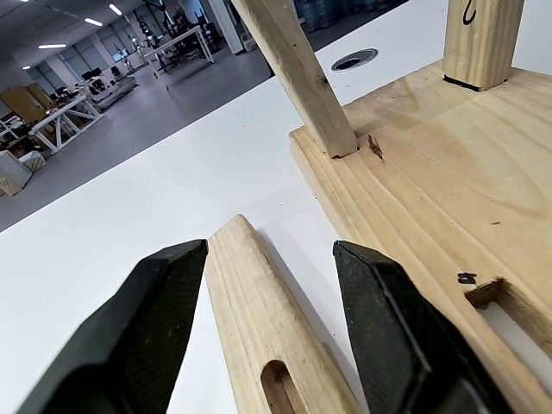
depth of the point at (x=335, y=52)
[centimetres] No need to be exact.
Approximately 39 centimetres.
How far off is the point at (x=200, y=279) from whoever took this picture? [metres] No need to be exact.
Approximately 0.09 metres.
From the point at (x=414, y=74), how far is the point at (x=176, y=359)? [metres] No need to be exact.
Approximately 0.23 metres.
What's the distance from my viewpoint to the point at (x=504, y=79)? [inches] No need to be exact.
Approximately 6 inches.
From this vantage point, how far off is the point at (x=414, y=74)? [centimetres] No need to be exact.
Approximately 19 centimetres.
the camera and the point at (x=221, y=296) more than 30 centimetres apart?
No.
